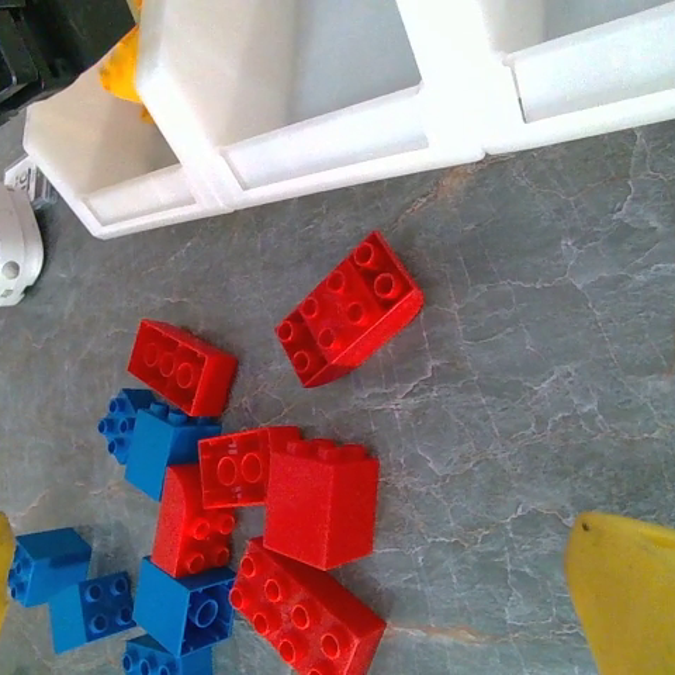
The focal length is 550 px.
Estimate the distance from the camera to the blue brick located at column 184, row 612.
=> It's roughly 24.4 centimeters from the lens.
how far left right up down to get on the red block located at column 321, row 629
=> I'd say 1.2 centimeters right and 12.2 centimeters down.
How far does the red lego located at column 369, row 298 sit from the gripper fingertips?
=> It's 13.2 centimeters.
